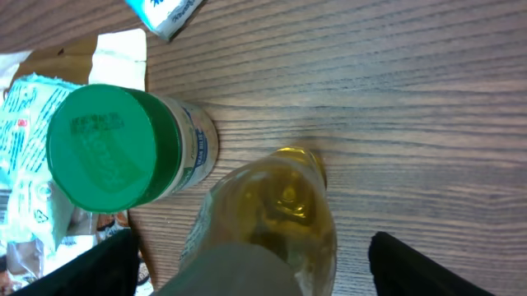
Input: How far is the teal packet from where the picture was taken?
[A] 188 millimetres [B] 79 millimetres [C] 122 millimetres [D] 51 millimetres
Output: [A] 188 millimetres
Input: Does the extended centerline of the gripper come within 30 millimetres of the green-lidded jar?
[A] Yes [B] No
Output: [B] No
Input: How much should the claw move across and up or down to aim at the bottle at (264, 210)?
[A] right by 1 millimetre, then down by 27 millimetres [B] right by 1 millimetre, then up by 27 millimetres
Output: [B] right by 1 millimetre, then up by 27 millimetres
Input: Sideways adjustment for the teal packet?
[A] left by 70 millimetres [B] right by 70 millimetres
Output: [A] left by 70 millimetres
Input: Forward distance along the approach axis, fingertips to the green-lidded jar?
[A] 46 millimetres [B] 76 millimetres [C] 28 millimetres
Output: [A] 46 millimetres
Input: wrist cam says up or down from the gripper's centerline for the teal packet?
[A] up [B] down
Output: [A] up
